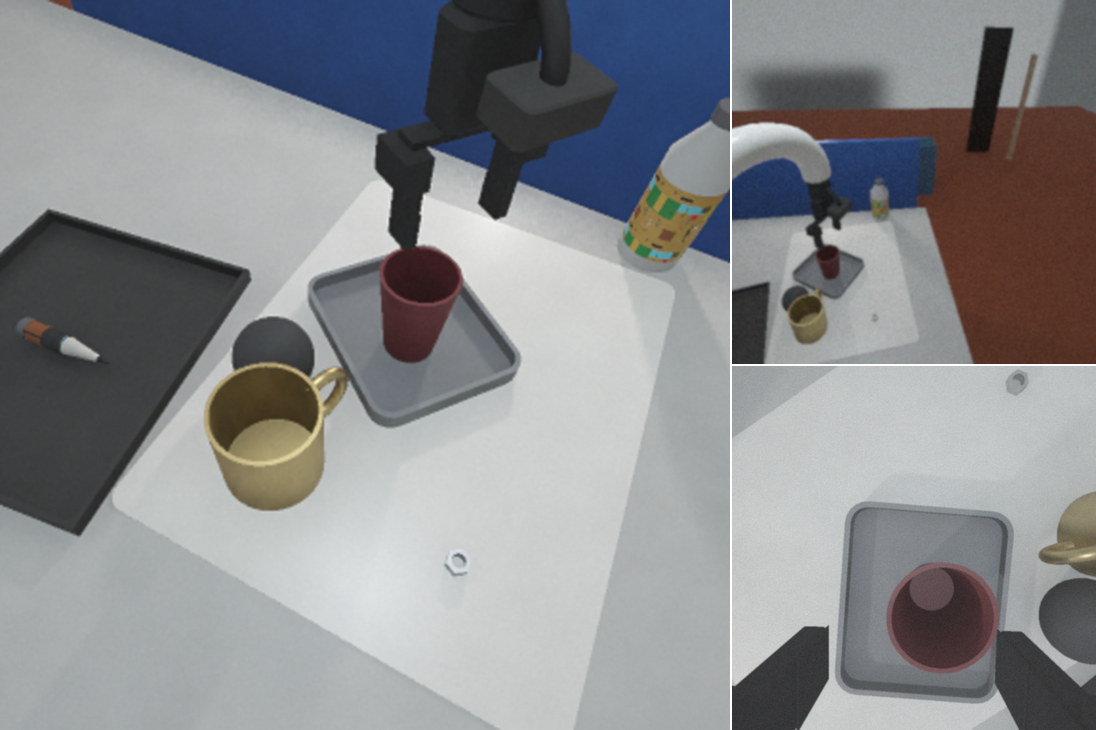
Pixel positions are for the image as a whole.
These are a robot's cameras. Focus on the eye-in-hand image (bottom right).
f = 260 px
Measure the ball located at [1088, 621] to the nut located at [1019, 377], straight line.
20.9 cm
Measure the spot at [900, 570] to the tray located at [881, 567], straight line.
1.7 cm
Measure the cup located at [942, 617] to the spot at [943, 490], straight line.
11.3 cm
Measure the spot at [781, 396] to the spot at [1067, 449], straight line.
26.4 cm
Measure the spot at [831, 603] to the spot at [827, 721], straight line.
11.4 cm
